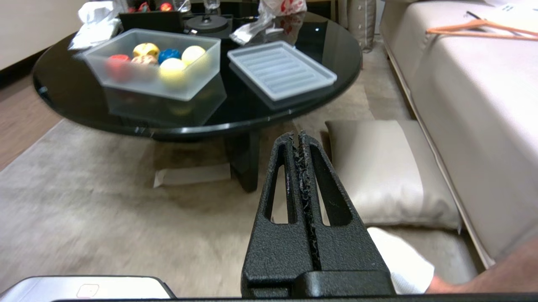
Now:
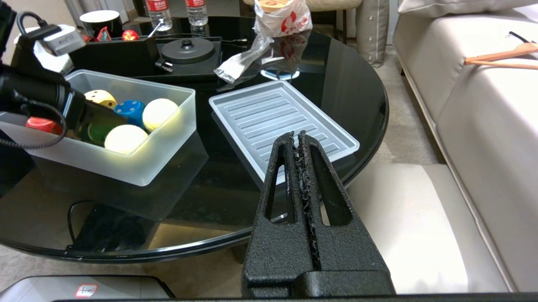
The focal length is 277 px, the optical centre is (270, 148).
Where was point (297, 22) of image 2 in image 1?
[294, 4]
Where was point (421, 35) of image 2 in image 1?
[400, 18]
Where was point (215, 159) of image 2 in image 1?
[234, 87]
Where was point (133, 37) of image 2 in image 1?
[169, 8]
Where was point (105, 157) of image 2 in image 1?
[160, 73]
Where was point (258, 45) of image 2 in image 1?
[263, 19]
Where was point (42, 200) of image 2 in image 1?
[118, 107]
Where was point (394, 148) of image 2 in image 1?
[377, 114]
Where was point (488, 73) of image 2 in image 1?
[444, 40]
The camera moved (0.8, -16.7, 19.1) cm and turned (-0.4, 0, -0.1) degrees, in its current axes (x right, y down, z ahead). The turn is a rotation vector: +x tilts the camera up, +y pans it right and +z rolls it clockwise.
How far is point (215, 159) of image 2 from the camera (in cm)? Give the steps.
In image 1: (234, 87)
Lens distortion: small
With the camera's turn undone = (234, 87) rotated by (0.4, 0, 0.1) degrees = (234, 85)
Parallax in y = 85 − 159 = -74 px
Pixels from centre = 85 − 148 = -63 px
Depth = (focal length × move down − pixels from centre × move ahead) ÷ parallax = (277 × (-16.7) − (-63) × 19.1) ÷ (-74) = (-4625.9 − (-1203.3)) ÷ (-74) = -3422.6 ÷ (-74) = 46.3 cm
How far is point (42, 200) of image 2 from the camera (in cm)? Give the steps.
In image 1: (118, 107)
Lens distortion: small
With the camera's turn undone = (118, 107) rotated by (0.4, 0, 0.1) degrees = (118, 105)
Parallax in y = 105 − 200 = -95 px
Pixels from centre = 105 − 148 = -43 px
Depth = (focal length × move down − pixels from centre × move ahead) ÷ parallax = (277 × (-16.7) − (-43) × 19.1) ÷ (-95) = (-4625.9 − (-821.3)) ÷ (-95) = -3804.6 ÷ (-95) = 40.0 cm
